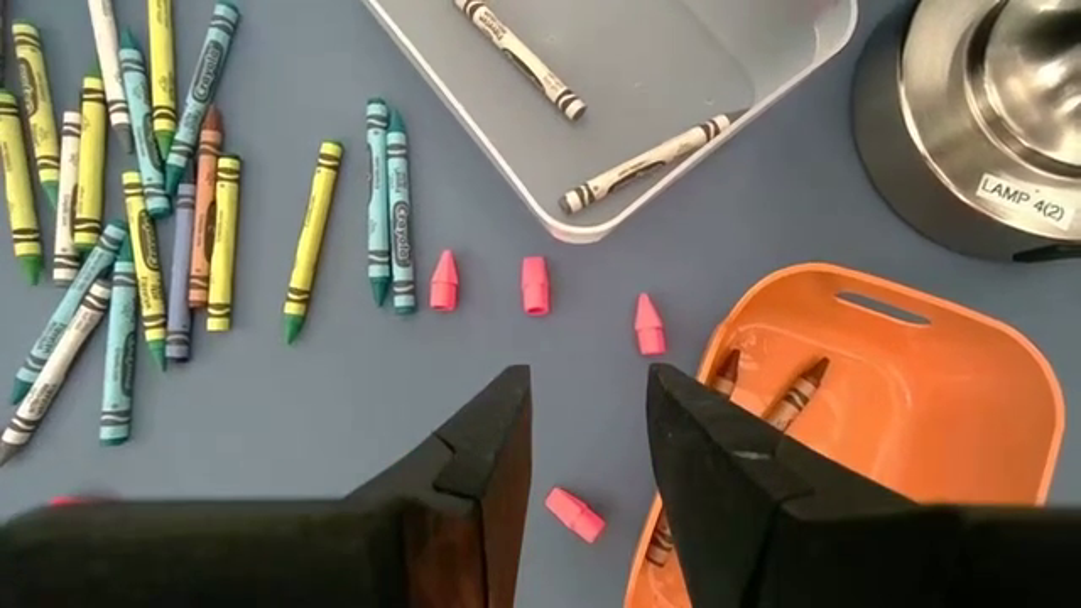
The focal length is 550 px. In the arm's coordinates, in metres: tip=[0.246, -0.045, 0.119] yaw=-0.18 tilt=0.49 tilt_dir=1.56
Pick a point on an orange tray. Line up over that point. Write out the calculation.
Orange tray: at (879, 397)
Where the gripper would land: (592, 379)
Gap right in the picture ~ 0.116 m
Gap up in the picture ~ -0.008 m
Picture right, in the arm's axes = (cos(yaw), sin(yaw)) = (cos(-0.18), sin(-0.18)) = (0.984, -0.179)
Picture up, in the arm's axes = (-sin(yaw), cos(yaw)) = (0.179, 0.984)
Move = gap right * picture right + gap up * picture up = 0.116 * (0.984, -0.179) + (-0.008) * (0.179, 0.984) = (0.113, -0.029) m
New position = tip + move = (0.246, -0.045) + (0.113, -0.029) = (0.359, -0.074) m
Distance to move = sqrt(0.113**2 + (-0.029)**2) = 0.117 m
Already lined up (within 0.02 m)? 0.117 >= 0.02, so no
